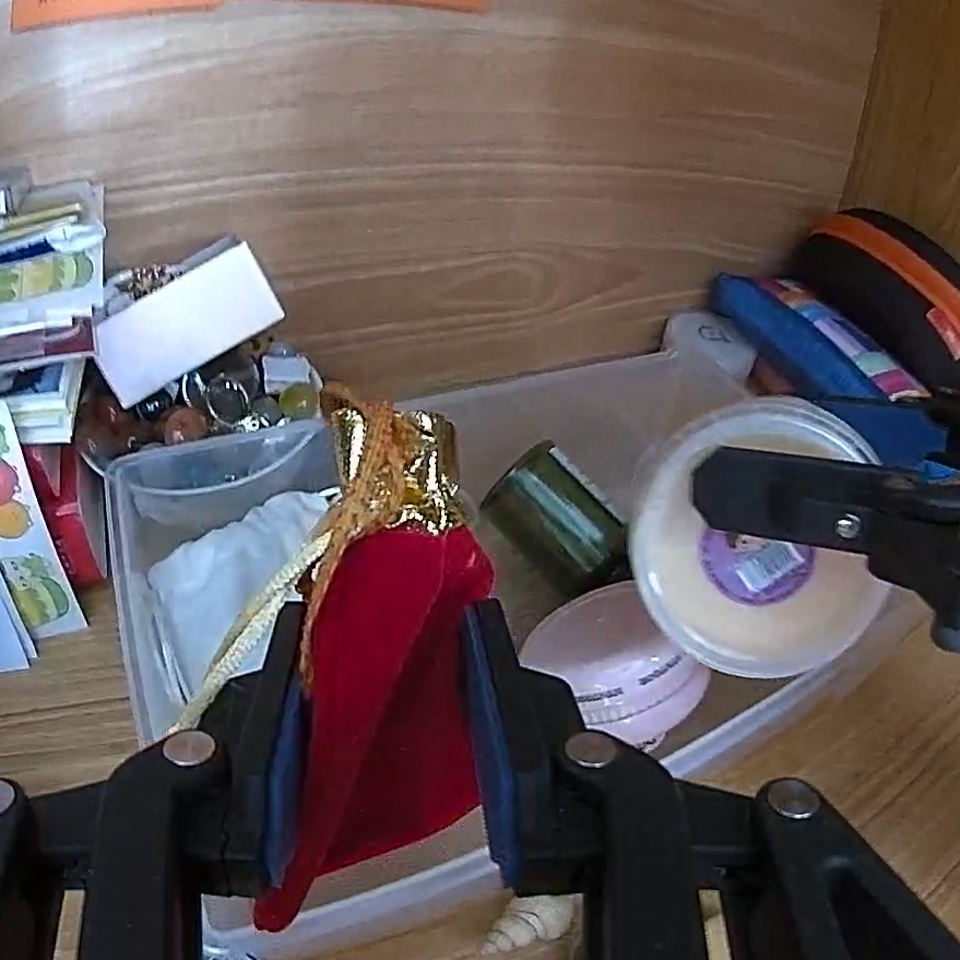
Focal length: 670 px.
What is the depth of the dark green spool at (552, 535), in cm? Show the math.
Actual size ≈ 3.7 cm
Edge pixels: (527, 558), (597, 495)
Apparent size = sqrt((597 - 527)^2 + (558 - 495)^2) = 94 px
Distance = focal length * actual size / apparent size = 670 * 3.7 / 94 = 26.4 cm
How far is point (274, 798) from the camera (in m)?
0.075
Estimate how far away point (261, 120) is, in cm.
26.4
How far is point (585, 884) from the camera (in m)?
0.063
